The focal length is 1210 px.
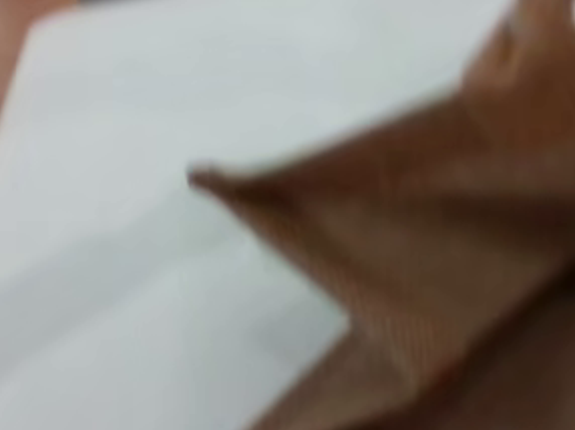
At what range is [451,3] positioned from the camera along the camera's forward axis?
0.72 m

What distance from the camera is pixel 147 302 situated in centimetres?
50.4

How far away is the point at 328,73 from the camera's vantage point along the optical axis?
26.32 inches

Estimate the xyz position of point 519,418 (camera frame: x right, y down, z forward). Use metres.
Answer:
(0.073, 0.064, 0.386)

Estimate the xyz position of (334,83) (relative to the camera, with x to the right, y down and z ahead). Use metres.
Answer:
(0.025, -0.071, 0.654)

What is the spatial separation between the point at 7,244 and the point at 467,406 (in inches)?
10.21

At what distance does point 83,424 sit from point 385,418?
11.7cm

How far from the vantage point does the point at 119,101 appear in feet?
2.24

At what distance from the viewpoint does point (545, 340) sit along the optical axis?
41.6 cm

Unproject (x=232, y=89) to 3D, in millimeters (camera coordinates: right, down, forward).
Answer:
(-31, -70, 672)

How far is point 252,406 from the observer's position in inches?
17.06

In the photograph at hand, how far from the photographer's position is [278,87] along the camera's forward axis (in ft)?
2.18

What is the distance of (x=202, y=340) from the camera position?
47.3 centimetres

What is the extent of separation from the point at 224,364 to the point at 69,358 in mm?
65

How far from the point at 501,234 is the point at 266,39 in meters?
0.34

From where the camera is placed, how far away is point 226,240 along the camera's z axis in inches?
21.00
